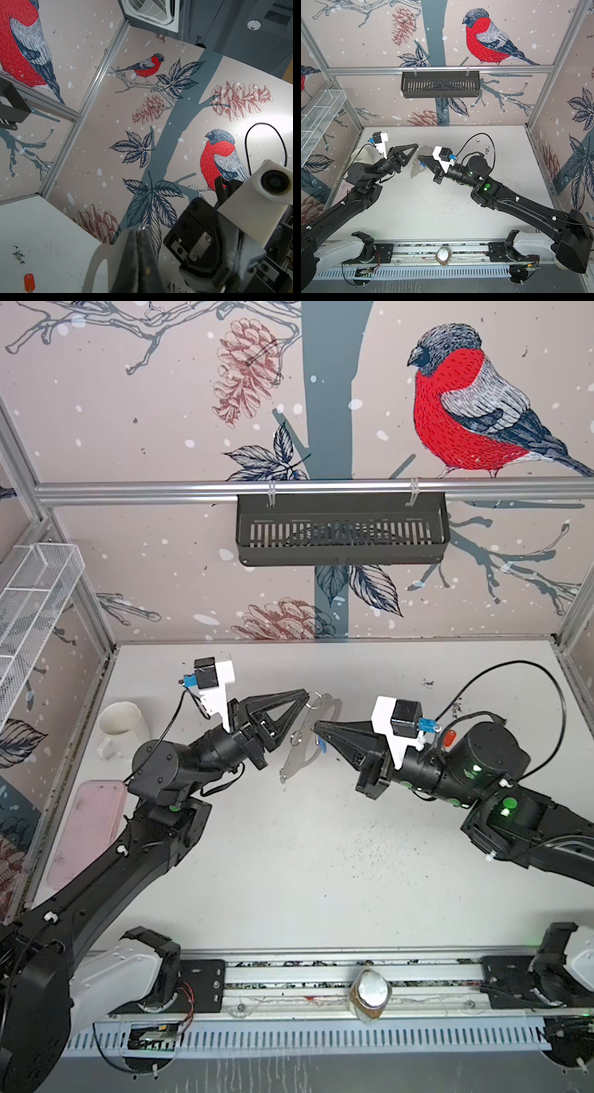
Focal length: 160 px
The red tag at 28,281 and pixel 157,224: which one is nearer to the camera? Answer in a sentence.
Looking at the red tag at 28,281 and pixel 157,224, what sits nearer the lens is the red tag at 28,281.

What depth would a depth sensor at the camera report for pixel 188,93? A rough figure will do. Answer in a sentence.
The camera is separated from pixel 188,93 by 754 millimeters.

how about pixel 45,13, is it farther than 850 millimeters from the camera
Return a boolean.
false

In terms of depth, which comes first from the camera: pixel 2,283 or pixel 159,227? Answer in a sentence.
Comparing pixel 2,283 and pixel 159,227, the smaller distance from the camera belongs to pixel 2,283.

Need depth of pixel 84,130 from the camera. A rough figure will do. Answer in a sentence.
The estimated depth of pixel 84,130 from the camera is 841 millimeters.

